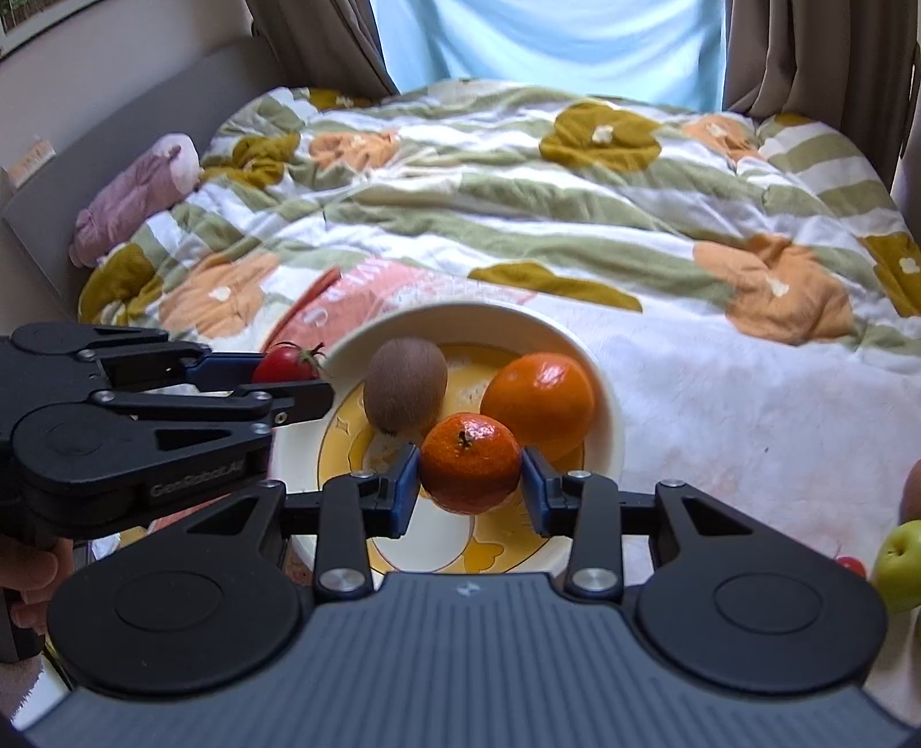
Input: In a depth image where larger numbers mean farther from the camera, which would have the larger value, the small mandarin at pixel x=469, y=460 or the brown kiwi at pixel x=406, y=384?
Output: the brown kiwi
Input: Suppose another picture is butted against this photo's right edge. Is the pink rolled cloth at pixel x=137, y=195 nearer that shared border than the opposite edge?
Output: no
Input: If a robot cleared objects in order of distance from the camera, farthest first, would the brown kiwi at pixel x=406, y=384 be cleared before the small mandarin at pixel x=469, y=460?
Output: yes
